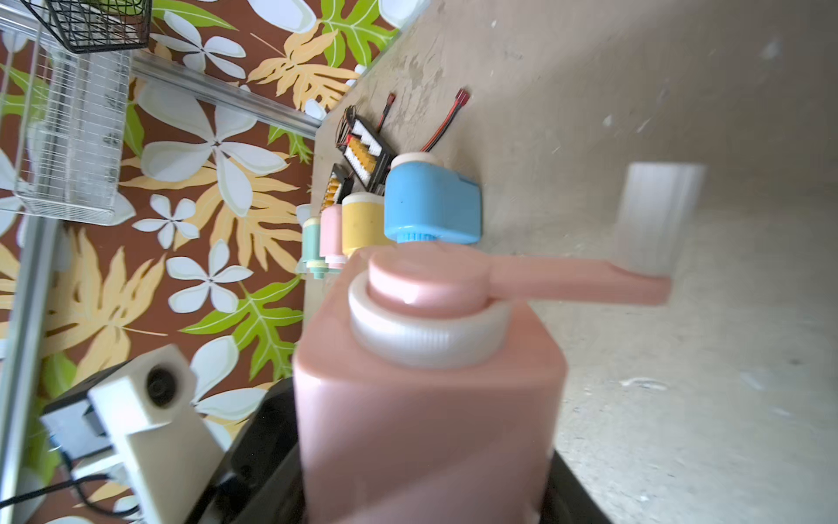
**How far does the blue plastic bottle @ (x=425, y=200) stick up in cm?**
~8.6 centimetres

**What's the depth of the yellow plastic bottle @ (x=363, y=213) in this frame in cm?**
~31.2 centimetres

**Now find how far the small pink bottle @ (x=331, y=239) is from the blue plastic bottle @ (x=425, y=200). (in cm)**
~17.8 centimetres

